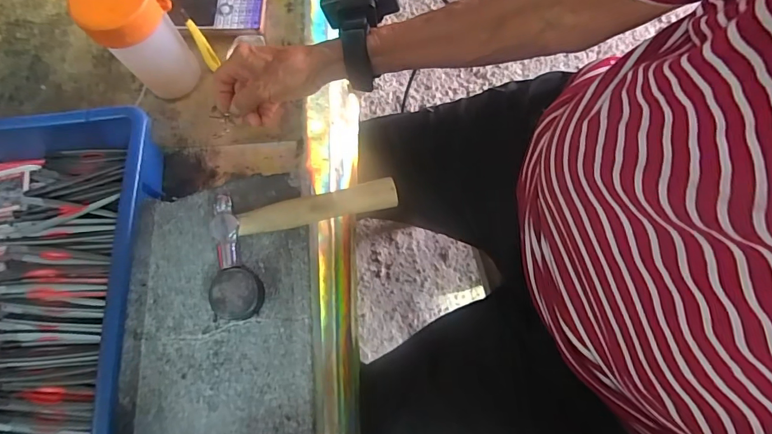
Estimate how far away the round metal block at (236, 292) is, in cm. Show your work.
Edges: (208, 293), (265, 292)
True span ≈ 4.4 cm
Span in the image = √((265 - 208)² + (293 - 292)²) = 57 px
Focal length ≈ 440 px
Distance from the camera = focal length · true span / span in the image = 440 · 4.4 / 57 = 34.0 cm
